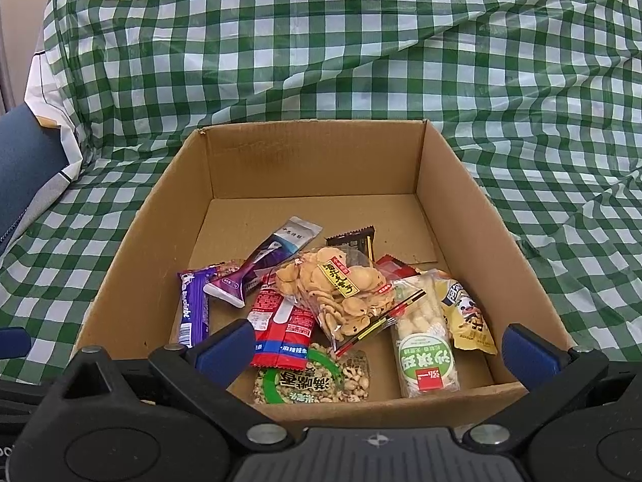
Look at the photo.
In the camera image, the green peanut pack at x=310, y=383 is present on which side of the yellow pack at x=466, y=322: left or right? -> left
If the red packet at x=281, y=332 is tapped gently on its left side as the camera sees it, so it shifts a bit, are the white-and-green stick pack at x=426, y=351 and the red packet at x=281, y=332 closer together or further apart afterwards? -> closer together
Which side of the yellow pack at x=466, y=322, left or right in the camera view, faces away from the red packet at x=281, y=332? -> right
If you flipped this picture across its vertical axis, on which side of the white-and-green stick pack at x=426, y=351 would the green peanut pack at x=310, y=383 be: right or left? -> right
